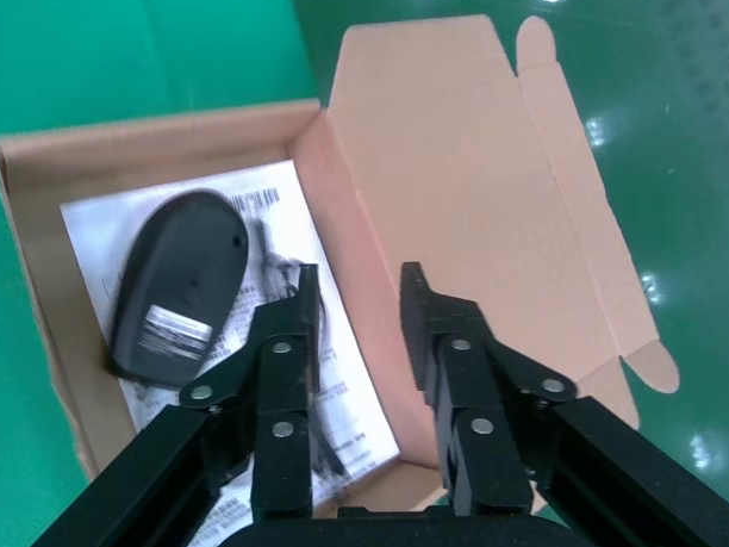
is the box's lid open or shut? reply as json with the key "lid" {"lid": "open"}
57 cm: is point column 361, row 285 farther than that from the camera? No.
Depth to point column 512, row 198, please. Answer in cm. Approx. 38.3 cm.
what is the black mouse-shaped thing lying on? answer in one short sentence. it's lying on a white printed sheet of paper.
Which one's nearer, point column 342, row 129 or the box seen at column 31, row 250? The box seen at column 31, row 250.
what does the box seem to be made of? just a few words brown cardboard
